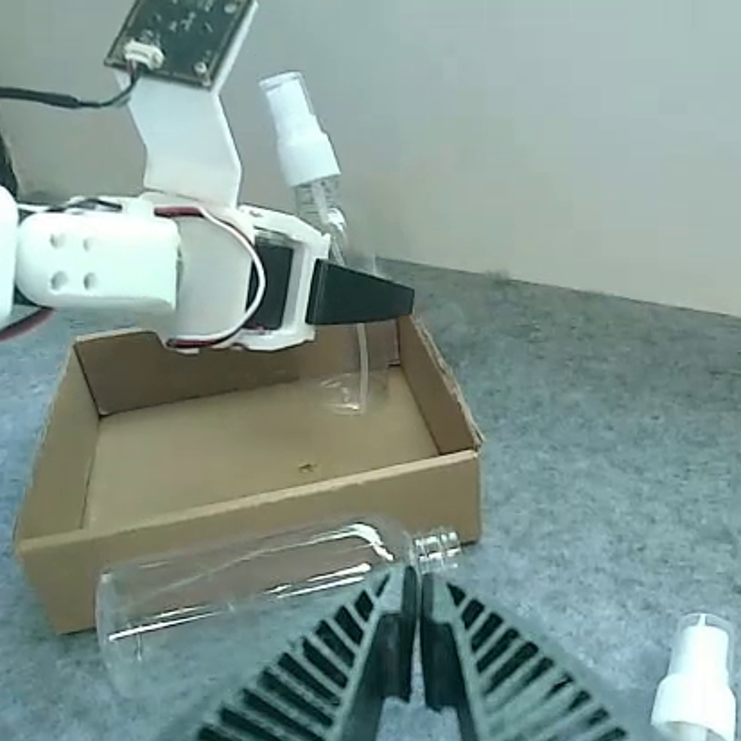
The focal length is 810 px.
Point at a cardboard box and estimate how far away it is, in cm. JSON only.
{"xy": [167, 453], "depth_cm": 35.7}
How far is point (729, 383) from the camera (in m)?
0.391
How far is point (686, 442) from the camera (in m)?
0.353
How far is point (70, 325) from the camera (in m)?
0.477
